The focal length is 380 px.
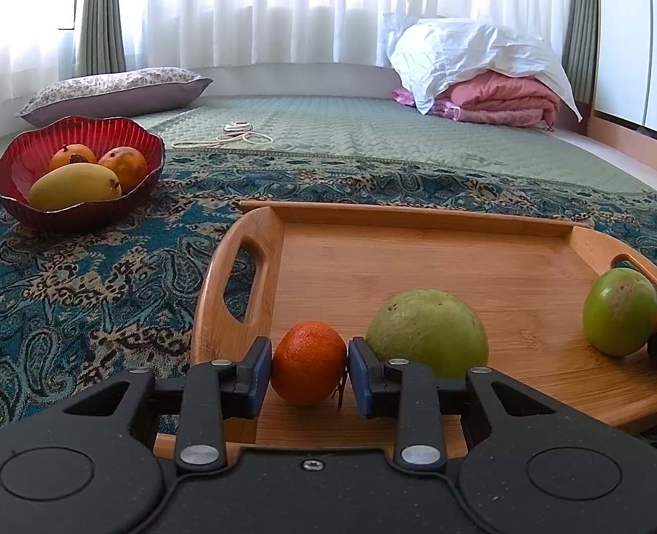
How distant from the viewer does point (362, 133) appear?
82.6 centimetres

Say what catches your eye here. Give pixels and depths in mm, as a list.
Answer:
- small orange [309,363]: 138 mm
- wooden tray [415,249]: 315 mm

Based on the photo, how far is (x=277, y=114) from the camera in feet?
3.317

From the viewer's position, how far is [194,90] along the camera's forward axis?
1.133 meters

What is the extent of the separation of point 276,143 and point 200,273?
1.365 ft

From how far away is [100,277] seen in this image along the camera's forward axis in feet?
0.842

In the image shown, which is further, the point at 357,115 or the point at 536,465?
the point at 357,115

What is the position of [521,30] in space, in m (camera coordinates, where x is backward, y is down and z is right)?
(-1.341, -1.092, 0.923)

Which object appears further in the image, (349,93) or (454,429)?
(349,93)

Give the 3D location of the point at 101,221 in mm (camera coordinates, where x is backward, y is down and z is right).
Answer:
(-330, -45, -228)

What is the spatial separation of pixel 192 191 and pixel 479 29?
4.286 ft

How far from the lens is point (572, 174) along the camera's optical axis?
2.262 ft

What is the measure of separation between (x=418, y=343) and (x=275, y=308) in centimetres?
11.4

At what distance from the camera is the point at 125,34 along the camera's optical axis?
1.276 m

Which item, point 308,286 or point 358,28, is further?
point 358,28

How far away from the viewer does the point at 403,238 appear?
0.331m

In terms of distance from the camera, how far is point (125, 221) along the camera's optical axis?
347 millimetres

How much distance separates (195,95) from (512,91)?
1.122 m
